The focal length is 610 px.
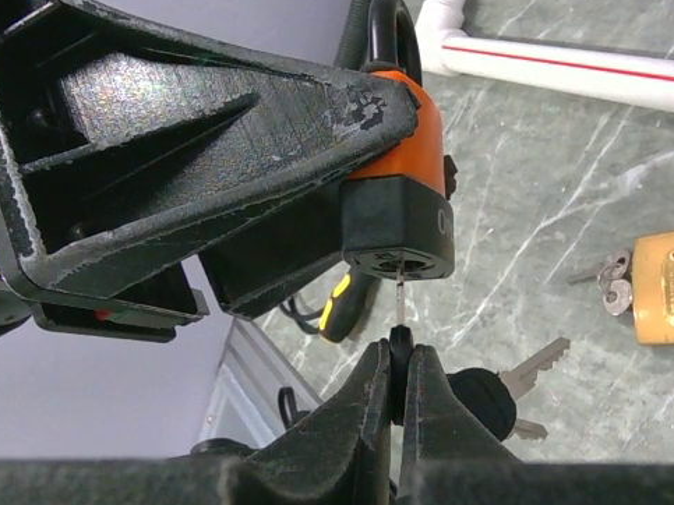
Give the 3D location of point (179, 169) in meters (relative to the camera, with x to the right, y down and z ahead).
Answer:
(-0.034, -0.018, 0.140)

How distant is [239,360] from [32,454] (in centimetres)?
22.5

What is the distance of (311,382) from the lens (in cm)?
56.5

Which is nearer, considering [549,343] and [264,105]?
[264,105]

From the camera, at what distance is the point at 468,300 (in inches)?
16.20

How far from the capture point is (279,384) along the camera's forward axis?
60.9 centimetres

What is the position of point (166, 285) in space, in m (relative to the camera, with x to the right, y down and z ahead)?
(-0.045, 0.009, 0.172)

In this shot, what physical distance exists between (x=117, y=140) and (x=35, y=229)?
0.03 meters

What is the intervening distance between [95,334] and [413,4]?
1.507 ft

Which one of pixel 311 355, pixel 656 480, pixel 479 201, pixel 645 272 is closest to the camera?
pixel 656 480

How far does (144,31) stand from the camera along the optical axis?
0.466 feet

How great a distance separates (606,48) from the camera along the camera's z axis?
0.35m

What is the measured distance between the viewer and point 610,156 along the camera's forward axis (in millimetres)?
333

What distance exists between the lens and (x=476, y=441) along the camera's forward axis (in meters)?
0.08

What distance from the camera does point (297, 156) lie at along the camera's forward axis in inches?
5.17

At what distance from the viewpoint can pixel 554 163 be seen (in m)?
0.37

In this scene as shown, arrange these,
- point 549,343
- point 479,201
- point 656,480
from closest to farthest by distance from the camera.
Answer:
1. point 656,480
2. point 549,343
3. point 479,201

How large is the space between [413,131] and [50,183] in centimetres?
7.5

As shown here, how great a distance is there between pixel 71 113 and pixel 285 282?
6.8 centimetres

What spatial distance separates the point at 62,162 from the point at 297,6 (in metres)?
0.55

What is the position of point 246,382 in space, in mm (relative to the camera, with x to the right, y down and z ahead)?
(-96, 141, 669)

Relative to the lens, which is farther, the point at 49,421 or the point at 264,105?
the point at 49,421
